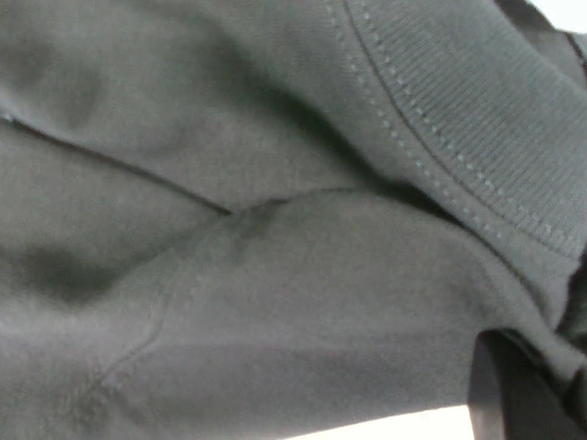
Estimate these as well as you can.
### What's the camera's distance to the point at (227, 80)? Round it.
12 centimeters.

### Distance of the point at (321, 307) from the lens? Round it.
12 centimeters.

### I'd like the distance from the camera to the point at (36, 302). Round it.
14 centimeters.

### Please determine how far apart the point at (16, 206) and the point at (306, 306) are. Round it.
8 centimeters.

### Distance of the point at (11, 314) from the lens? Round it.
14 centimeters.

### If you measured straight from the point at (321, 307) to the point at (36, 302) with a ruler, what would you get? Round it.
7 centimeters.

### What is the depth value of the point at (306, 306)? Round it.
12 centimeters.

